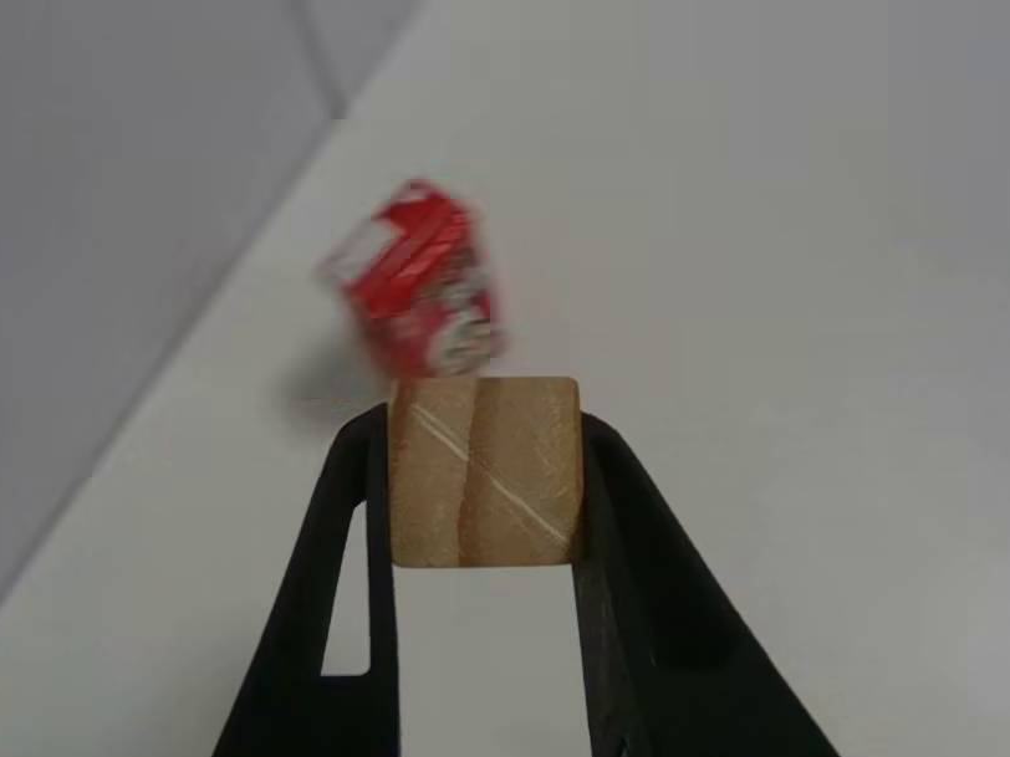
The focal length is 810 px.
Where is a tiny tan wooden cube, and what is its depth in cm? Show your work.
Location: (485, 433)
Edges: (390, 474), (581, 469)
Span in pixels = sqrt((581 - 390)^2 + (474 - 469)^2) = 191 px
Real span: about 2.2 cm
Depth = focal length * real span / span in pixels = 810 * 2.2 / 191 = 9.3 cm
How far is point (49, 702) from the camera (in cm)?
32.5
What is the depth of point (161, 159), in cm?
32.3
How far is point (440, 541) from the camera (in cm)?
8.9
